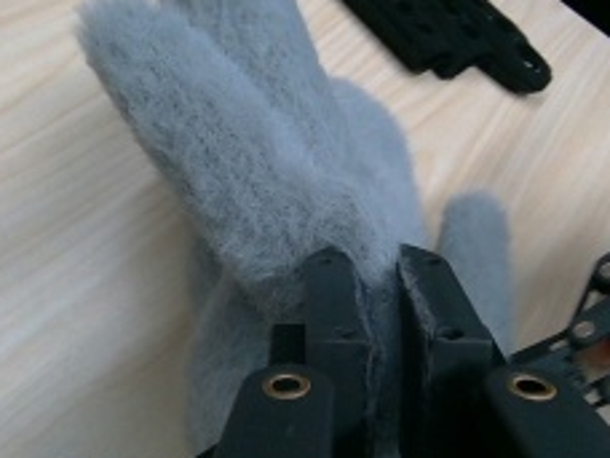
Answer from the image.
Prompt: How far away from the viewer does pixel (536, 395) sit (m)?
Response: 0.07 m.

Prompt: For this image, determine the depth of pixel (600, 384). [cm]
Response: 20 cm.

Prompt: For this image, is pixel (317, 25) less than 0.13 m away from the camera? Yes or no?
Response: No.

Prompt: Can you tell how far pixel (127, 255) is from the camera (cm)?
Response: 21 cm.

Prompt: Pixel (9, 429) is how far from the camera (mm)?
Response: 165 mm.

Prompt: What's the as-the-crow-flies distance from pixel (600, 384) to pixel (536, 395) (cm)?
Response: 16 cm.

